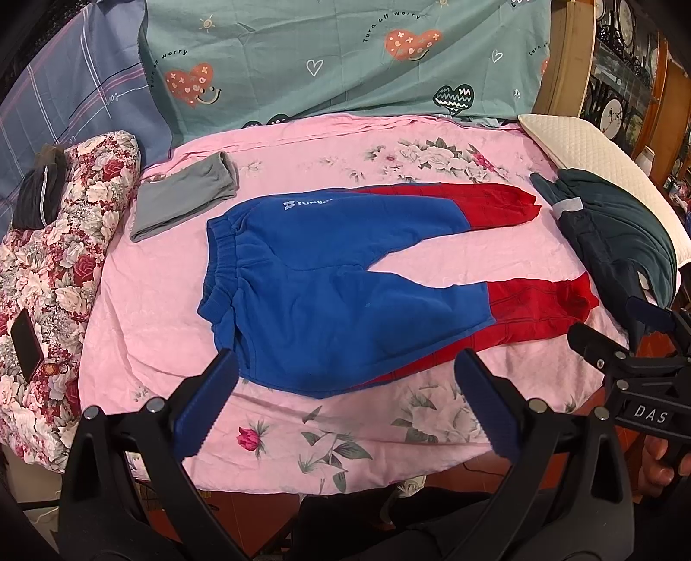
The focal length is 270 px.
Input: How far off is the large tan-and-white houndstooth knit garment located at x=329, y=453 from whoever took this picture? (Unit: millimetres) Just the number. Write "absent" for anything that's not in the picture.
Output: absent
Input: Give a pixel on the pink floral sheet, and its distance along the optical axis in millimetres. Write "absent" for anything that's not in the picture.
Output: x=302, y=432, 242 millimeters
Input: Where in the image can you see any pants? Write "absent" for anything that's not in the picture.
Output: x=328, y=294
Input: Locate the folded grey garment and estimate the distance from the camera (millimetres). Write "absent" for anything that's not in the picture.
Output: x=182, y=199, 458 millimeters
